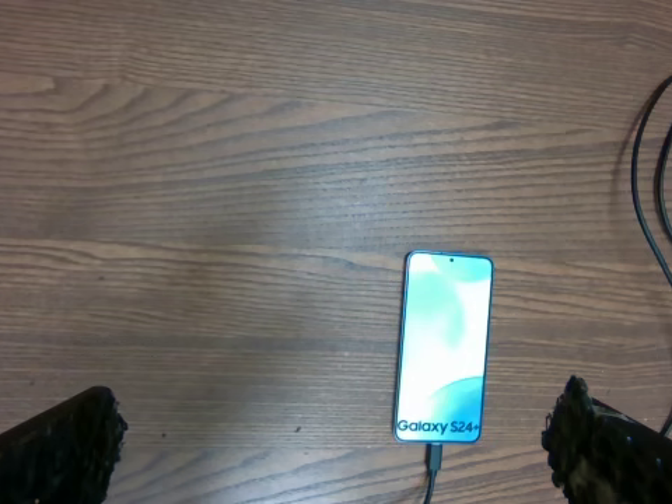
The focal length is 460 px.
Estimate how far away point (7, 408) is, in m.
0.34
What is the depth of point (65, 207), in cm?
34.3
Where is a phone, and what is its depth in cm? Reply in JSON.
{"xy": [448, 279], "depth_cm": 37.7}
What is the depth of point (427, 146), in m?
0.38
